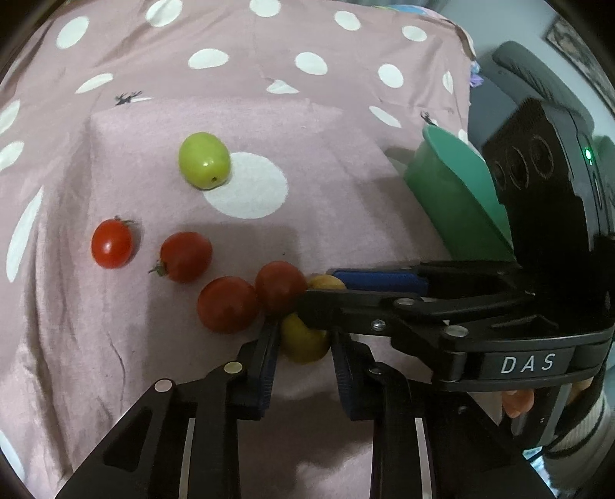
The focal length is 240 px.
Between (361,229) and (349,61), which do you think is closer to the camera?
(361,229)

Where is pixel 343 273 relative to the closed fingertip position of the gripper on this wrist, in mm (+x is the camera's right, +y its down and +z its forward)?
(23, -28, 11)

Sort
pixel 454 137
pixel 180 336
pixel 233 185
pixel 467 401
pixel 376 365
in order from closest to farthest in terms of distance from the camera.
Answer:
pixel 467 401 → pixel 376 365 → pixel 180 336 → pixel 233 185 → pixel 454 137

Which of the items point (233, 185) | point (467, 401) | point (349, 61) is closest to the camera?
point (467, 401)

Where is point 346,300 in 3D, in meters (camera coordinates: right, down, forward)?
(0.018, 0.016, 0.099)

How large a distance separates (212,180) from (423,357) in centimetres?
15.5

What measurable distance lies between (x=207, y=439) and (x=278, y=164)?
19.6 cm

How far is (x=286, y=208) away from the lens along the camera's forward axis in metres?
0.172

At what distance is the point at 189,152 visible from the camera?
133 mm

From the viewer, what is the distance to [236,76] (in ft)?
0.852

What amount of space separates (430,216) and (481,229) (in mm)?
49

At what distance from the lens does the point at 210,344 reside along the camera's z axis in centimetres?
11.2

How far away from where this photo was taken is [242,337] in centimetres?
11.9

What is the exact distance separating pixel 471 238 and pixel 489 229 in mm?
18

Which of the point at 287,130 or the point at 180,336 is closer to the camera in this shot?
the point at 180,336

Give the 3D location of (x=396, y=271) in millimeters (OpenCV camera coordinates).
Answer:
(53, 5, 130)

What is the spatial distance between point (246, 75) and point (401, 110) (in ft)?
1.105

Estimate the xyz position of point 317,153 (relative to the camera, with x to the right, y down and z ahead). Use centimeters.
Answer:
(1.2, -10.3, 20.5)

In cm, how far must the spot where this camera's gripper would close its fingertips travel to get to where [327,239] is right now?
6.5

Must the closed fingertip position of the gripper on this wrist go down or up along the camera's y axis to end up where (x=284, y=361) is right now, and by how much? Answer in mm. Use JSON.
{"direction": "down", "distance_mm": 19}

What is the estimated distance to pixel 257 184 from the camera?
0.174 m

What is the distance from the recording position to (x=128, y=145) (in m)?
0.139

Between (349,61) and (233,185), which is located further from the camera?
(349,61)

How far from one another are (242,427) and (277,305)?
6.8 cm

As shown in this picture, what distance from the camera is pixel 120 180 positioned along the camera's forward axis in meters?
0.129

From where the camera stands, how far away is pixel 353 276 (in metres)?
0.137

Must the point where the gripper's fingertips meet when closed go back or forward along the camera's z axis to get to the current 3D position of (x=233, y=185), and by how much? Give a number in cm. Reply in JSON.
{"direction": "forward", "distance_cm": 3.6}
